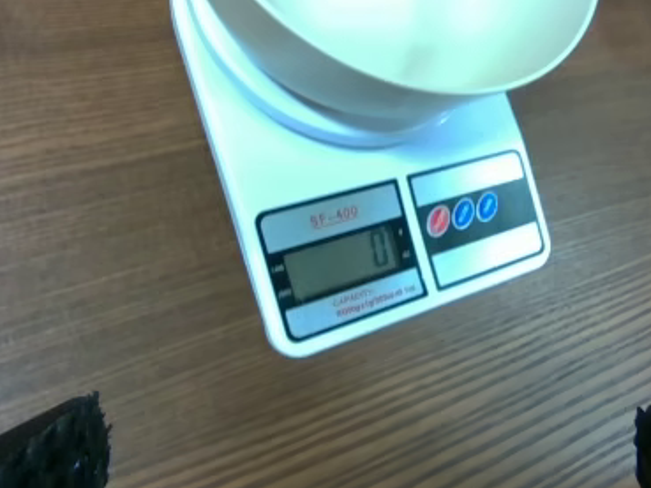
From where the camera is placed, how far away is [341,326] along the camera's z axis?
0.801 ft

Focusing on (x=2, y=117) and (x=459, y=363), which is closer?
(x=2, y=117)

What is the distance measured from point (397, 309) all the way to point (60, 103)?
16.5 centimetres

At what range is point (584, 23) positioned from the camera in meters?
0.202

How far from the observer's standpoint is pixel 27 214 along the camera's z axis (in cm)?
23.3

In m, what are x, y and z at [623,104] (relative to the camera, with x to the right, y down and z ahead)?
(0.188, -0.088, 0.340)

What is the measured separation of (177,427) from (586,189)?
248 mm

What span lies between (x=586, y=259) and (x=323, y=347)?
165 millimetres

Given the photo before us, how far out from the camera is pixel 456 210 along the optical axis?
0.267 meters

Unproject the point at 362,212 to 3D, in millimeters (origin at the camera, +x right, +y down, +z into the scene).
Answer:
(17, -14, 251)

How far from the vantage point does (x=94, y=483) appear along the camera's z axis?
98 millimetres

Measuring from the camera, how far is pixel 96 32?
254mm

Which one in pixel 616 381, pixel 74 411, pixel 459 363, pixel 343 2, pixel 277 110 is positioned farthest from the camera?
pixel 616 381

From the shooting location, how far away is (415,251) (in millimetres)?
259

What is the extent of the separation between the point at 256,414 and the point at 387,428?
0.194 feet

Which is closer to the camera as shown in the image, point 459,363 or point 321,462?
point 321,462

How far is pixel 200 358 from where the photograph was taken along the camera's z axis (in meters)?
0.241

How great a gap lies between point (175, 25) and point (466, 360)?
20.1 cm

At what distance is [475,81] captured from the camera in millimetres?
223

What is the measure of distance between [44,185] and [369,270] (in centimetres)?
13.5

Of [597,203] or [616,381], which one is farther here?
[597,203]

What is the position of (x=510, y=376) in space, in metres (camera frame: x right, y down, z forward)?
(0.093, 0.066, 0.280)

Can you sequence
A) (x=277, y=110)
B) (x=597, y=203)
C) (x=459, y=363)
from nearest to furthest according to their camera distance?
1. (x=277, y=110)
2. (x=459, y=363)
3. (x=597, y=203)
